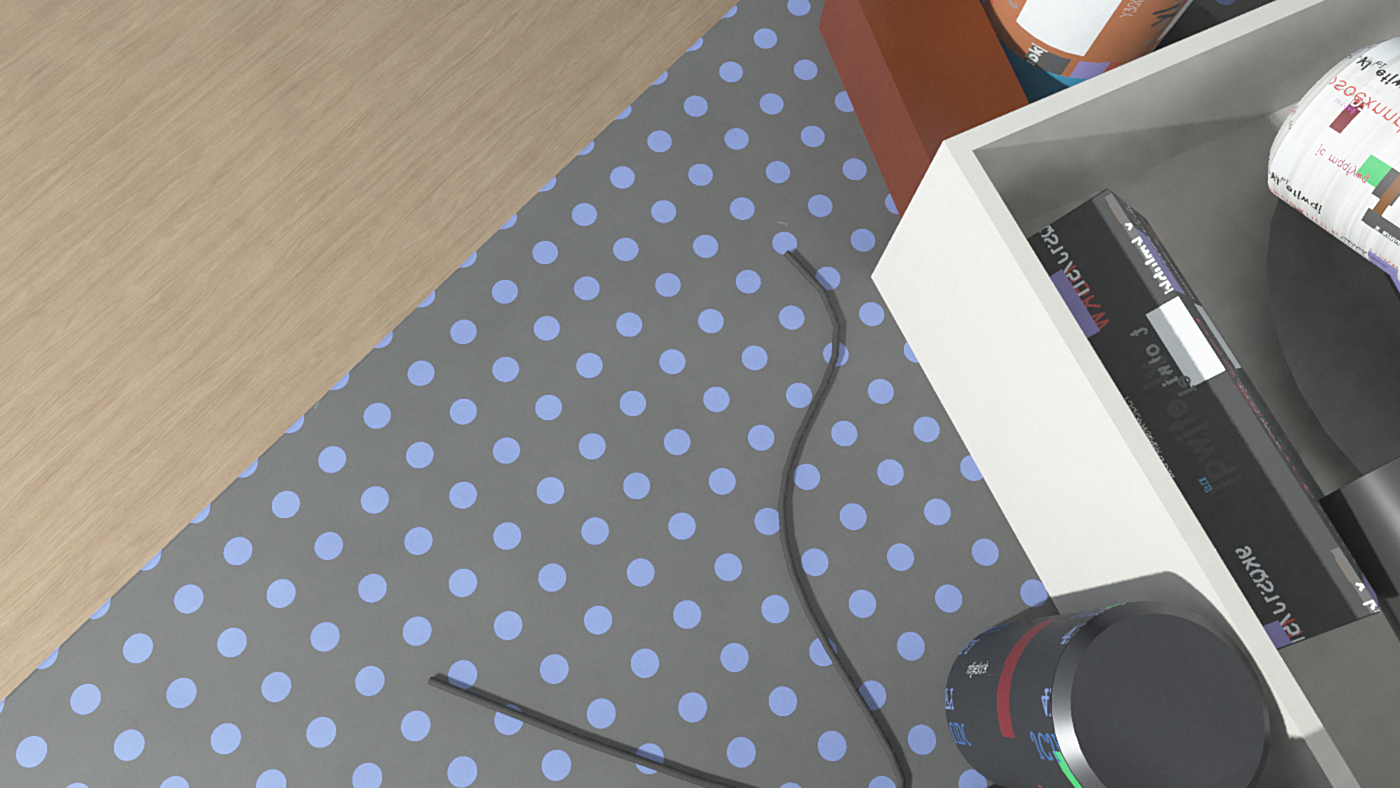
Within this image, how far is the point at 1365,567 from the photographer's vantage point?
13.80 inches

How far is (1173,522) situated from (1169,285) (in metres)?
0.09

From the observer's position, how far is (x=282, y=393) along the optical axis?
53.29 inches

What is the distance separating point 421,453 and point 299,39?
4.288 ft

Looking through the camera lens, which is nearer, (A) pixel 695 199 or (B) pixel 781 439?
(B) pixel 781 439

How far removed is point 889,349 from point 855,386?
24mm

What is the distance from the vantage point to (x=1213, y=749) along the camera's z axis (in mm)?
292

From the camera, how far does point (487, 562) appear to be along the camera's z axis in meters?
0.42

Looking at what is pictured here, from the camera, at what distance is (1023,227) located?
0.47 meters

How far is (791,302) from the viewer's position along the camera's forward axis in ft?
1.50

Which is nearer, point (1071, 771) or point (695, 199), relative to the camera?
point (1071, 771)

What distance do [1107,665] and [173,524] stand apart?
4.221ft

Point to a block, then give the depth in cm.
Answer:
[917, 78], 43.3 cm

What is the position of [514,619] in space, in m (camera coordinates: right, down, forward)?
(-0.076, 0.093, 0.412)

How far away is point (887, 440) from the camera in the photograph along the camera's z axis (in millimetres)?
441

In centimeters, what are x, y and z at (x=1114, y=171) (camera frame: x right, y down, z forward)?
(19.0, -10.2, 45.9)

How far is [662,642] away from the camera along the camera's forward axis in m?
0.41
